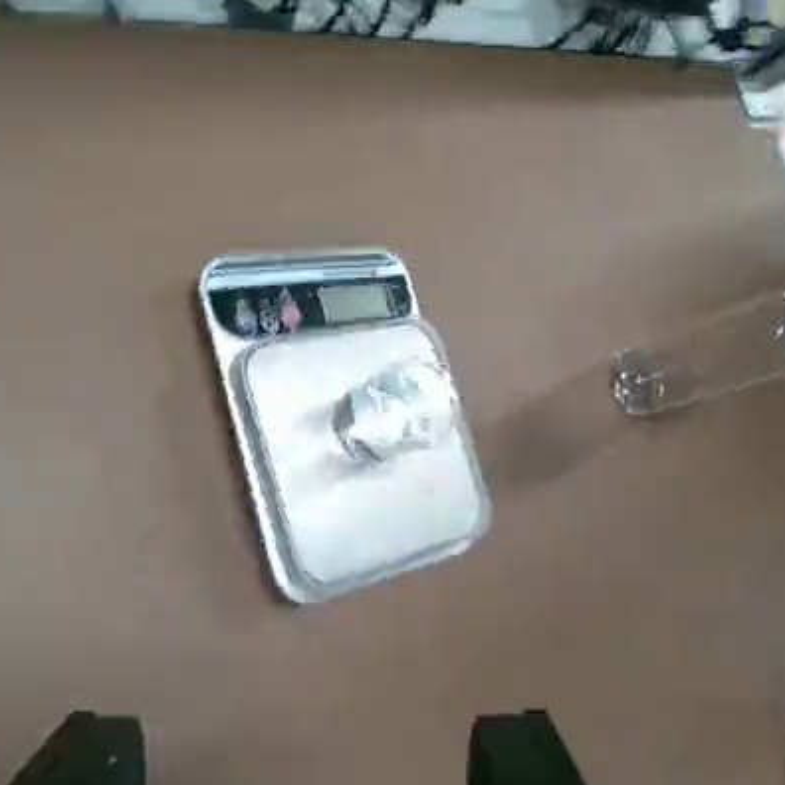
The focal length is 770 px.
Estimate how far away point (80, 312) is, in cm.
41.2
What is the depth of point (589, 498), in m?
0.593
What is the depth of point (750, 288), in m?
0.761
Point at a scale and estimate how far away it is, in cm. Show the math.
Position in the image: (308, 326)
Edge pixels: (306, 252), (390, 576)
Apparent size = √((390 − 306)² + (576 − 252)²) = 335 px
Physical size ≈ 20.4 cm
Depth = focal length × physical size / apparent size = 770 × 20.4 / 335 = 46.9 cm
